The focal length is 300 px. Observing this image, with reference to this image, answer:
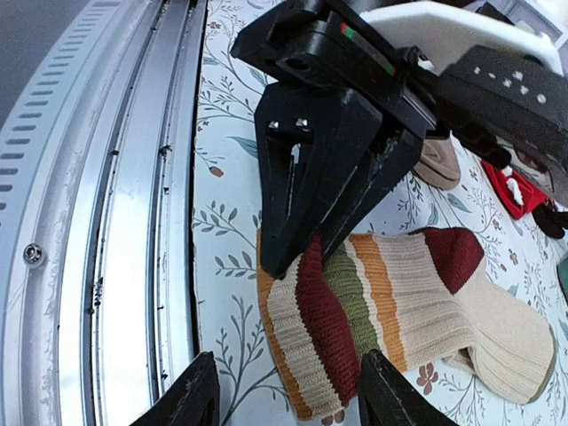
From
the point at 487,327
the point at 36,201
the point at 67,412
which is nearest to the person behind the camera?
the point at 67,412

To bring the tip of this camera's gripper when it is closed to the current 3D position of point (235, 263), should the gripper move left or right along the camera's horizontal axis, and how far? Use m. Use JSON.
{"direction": "left", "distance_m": 0.025}

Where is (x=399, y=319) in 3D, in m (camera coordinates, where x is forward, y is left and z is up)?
(0.141, -0.059, -0.055)

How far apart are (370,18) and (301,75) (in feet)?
0.11

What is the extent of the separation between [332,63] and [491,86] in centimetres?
4.9

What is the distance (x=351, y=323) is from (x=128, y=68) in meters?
0.22

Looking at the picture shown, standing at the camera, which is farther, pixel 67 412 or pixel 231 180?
pixel 231 180

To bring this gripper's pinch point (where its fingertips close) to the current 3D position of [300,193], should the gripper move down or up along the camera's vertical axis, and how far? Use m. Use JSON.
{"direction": "up", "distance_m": 0.059}

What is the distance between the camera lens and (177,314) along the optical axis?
0.12 m

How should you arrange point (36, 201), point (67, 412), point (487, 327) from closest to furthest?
point (67, 412), point (36, 201), point (487, 327)

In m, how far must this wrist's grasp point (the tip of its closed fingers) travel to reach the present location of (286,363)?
0.01

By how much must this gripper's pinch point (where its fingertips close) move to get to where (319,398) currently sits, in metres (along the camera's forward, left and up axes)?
(0.004, -0.011, -0.017)

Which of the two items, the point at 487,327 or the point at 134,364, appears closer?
the point at 134,364

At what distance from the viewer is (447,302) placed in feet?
0.49

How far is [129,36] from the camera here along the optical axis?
0.667ft

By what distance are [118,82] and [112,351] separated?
0.17 metres

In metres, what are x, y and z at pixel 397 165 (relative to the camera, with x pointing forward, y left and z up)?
(0.117, -0.046, 0.018)

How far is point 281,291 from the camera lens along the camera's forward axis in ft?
0.38

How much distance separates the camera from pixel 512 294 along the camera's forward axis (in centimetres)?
20.3

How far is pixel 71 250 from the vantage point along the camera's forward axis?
0.12 meters

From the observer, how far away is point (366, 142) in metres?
0.10

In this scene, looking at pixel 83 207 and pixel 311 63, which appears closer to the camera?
pixel 311 63

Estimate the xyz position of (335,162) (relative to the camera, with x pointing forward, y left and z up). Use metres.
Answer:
(0.103, -0.017, 0.017)

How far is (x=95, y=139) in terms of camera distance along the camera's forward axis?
147 millimetres

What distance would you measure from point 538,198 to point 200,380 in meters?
0.39

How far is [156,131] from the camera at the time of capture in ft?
0.54

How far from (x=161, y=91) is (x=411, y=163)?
0.16m
